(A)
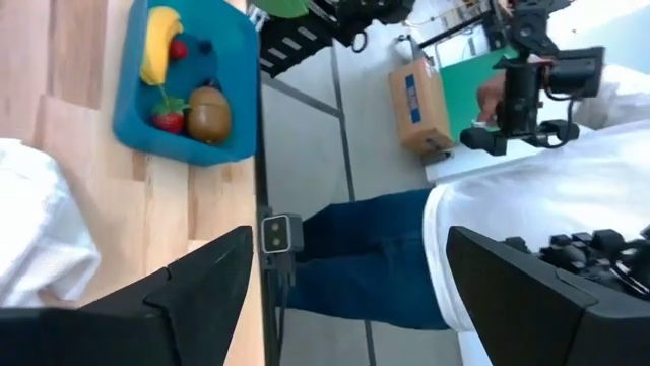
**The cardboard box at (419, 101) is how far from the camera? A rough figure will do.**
Around 3.0 m.

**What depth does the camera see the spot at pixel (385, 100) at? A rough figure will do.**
Around 3.1 m.

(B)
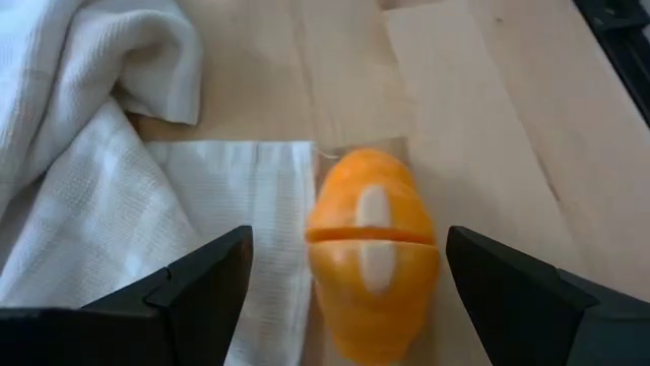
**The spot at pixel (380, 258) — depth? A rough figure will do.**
Around 0.1 m.

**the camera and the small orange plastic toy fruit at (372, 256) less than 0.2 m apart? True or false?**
True.

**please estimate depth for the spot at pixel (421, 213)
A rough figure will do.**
Around 0.1 m.

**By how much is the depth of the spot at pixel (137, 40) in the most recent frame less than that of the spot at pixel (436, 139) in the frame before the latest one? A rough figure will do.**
3.0 m.

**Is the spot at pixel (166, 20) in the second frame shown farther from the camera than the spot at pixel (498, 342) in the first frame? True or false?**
True.

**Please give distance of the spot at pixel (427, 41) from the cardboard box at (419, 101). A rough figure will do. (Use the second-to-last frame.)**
Around 1.4 m.

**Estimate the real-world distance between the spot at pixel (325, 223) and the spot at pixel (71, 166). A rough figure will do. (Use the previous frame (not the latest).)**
Around 0.9 m.

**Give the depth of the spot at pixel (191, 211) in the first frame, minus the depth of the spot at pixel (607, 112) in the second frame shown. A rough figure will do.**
0.2 m.

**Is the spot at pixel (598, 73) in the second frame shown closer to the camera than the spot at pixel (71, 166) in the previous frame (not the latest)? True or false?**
True.

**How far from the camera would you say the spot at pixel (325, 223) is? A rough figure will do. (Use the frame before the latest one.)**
Around 1.2 m.

